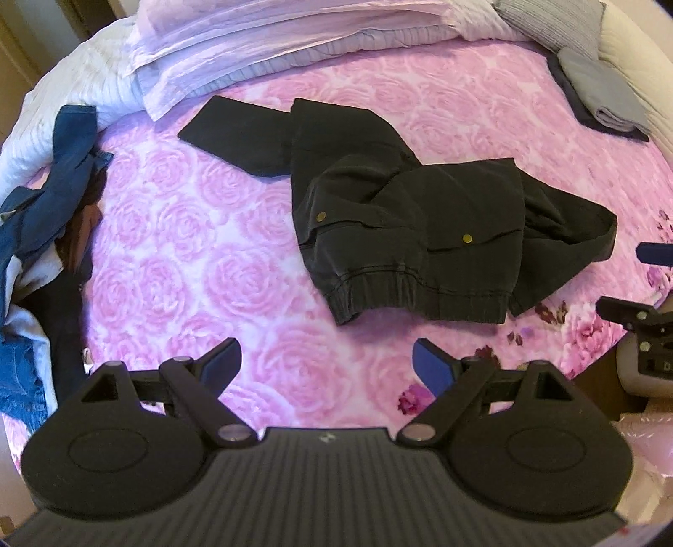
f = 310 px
Estimate how far from the lens the spot at pixel 131,64 is. (Unit: mm) Just the number.
Answer: 482
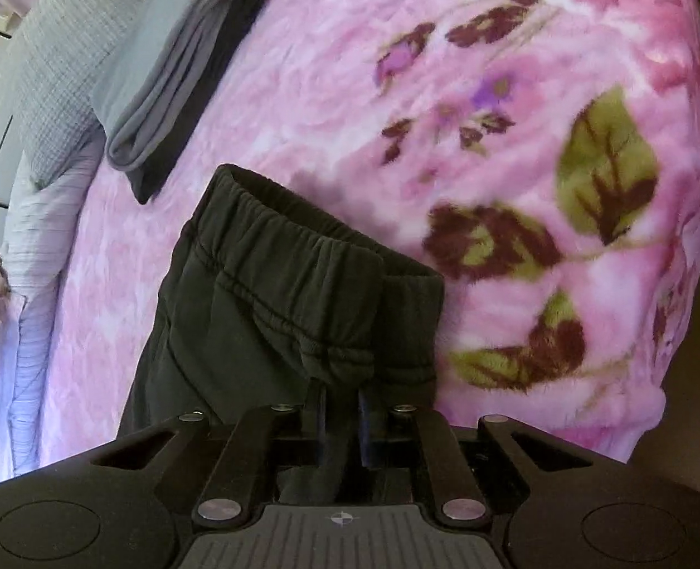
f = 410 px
Estimate how far from the lens the spot at pixel 215,14 is. (Unit: mm) Just the number.
Answer: 377
